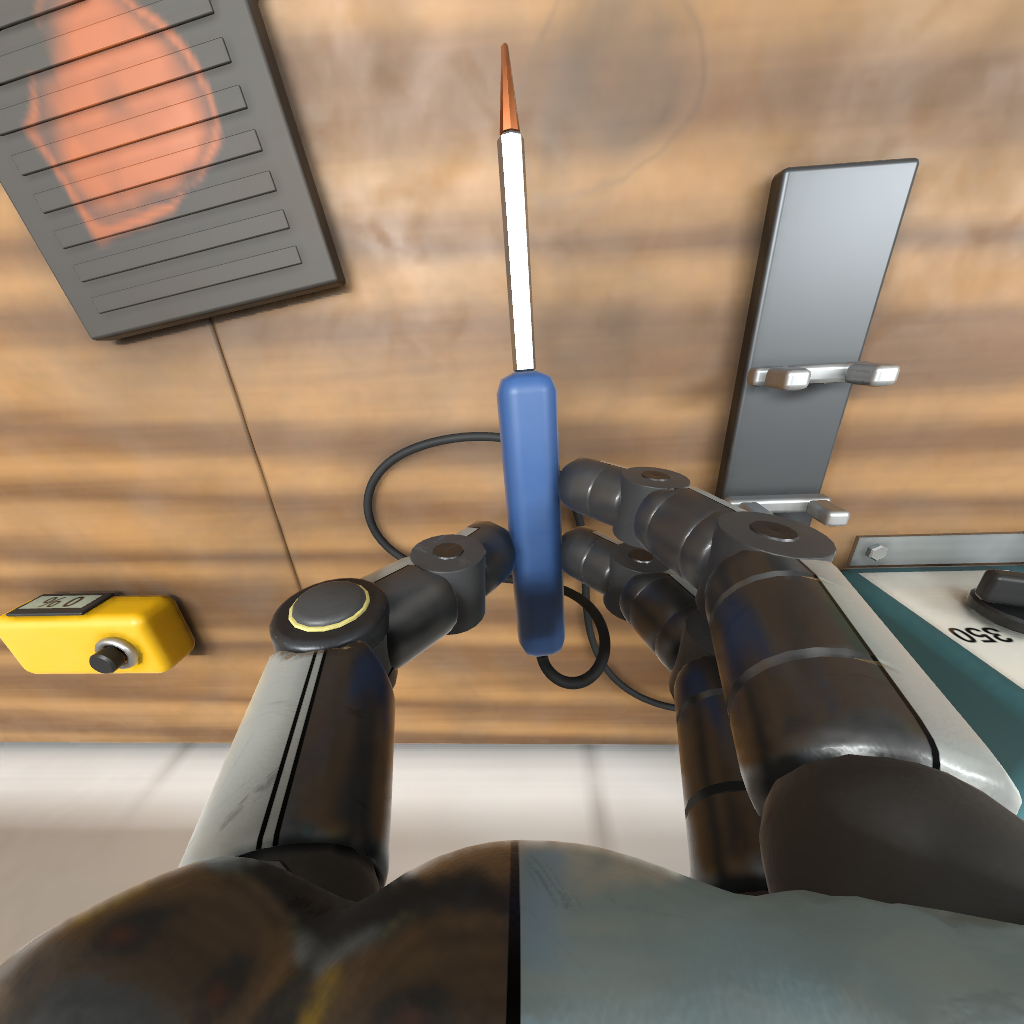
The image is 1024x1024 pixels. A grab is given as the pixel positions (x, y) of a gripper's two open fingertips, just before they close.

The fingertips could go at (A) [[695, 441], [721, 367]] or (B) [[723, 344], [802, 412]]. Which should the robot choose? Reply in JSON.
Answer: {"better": "B", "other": "misses"}

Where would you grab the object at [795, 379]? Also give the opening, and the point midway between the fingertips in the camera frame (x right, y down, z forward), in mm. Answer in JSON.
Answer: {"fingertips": [[759, 406], [772, 342]], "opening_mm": 32, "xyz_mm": [134, -72, 201]}

